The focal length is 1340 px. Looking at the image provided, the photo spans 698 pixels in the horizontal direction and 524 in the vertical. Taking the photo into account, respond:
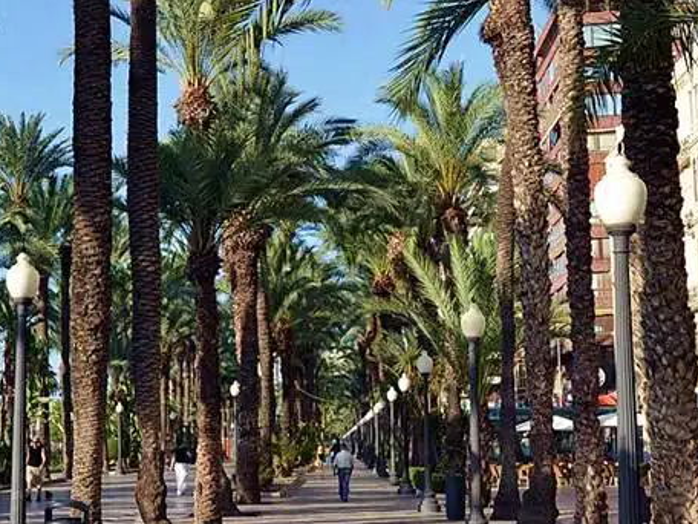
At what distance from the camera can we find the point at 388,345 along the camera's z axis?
174ft

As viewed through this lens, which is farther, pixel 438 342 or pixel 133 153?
pixel 438 342

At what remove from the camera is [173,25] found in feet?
102

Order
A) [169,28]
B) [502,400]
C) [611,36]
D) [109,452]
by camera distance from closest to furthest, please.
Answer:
[611,36]
[502,400]
[169,28]
[109,452]

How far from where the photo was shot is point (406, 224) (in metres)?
39.1

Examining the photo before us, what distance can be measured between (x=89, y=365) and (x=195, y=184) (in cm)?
1244

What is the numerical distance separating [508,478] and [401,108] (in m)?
9.08

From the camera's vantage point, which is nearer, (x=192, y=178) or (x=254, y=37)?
(x=254, y=37)

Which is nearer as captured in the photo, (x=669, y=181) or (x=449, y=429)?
(x=669, y=181)

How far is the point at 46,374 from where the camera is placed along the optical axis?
231 ft

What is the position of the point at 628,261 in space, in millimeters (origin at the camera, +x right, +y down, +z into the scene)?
(2174, -5, 10436)

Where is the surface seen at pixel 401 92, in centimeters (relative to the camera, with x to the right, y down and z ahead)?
(53, -169, 1344)

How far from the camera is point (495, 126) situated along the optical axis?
36713 mm

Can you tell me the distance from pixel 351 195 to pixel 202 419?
1149 cm

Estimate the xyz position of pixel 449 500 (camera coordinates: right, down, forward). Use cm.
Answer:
(207, 492, 2762)

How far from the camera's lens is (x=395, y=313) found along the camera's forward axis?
4199 cm

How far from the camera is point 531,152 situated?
21298mm

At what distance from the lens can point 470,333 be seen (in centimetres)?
2120

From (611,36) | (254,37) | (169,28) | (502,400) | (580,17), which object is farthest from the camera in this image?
(169,28)

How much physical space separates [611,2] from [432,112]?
24.8 m

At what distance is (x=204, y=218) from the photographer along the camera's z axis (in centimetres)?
2714

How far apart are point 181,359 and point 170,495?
1418 inches

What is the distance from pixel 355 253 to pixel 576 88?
116 feet
